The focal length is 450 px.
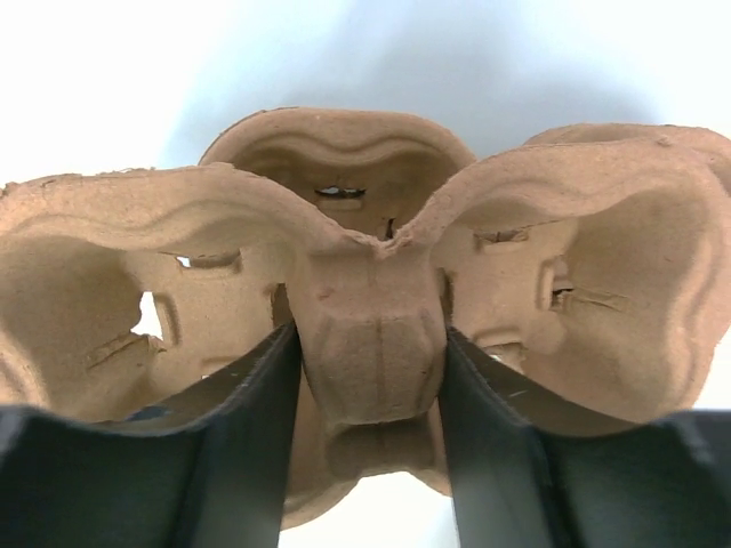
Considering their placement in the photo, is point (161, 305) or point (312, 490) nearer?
point (312, 490)

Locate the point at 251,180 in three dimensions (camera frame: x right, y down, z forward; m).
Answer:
(-0.028, -0.023, 0.106)

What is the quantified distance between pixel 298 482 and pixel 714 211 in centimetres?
14.5

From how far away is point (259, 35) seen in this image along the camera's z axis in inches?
7.54

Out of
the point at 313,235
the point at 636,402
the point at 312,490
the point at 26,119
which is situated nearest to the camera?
the point at 313,235

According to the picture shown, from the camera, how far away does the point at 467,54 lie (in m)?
0.203

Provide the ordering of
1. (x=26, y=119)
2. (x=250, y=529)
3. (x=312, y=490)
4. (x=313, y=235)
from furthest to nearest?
(x=26, y=119) → (x=312, y=490) → (x=313, y=235) → (x=250, y=529)

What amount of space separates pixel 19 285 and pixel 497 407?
0.125 meters

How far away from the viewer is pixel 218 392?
8.6 centimetres

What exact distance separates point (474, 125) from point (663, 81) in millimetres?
97

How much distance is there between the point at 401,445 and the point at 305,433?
30mm

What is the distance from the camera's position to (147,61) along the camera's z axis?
7.44 inches

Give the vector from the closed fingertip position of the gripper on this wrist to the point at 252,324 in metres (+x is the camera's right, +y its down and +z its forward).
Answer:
(-0.040, 0.000, 0.007)

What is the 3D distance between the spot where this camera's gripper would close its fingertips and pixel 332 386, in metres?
0.033

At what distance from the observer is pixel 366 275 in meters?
0.115

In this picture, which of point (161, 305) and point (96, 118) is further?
point (96, 118)

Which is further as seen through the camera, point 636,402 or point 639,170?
point 636,402

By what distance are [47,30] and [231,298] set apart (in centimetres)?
14.2

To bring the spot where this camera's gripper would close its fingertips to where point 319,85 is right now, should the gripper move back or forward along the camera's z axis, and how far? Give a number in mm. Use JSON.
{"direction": "forward", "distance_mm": 50}

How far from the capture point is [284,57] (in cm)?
19.5

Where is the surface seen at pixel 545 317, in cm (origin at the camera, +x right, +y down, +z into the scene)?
(6.8, 1.6, 17.5)

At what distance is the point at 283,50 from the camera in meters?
0.194

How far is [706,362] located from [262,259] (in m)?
0.147

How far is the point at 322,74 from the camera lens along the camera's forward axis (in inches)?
7.81

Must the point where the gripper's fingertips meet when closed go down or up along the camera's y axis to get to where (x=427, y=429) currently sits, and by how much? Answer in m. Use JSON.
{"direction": "down", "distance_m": 0.029}

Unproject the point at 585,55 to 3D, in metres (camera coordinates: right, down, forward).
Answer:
(0.102, -0.105, 0.210)

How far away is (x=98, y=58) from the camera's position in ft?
0.612
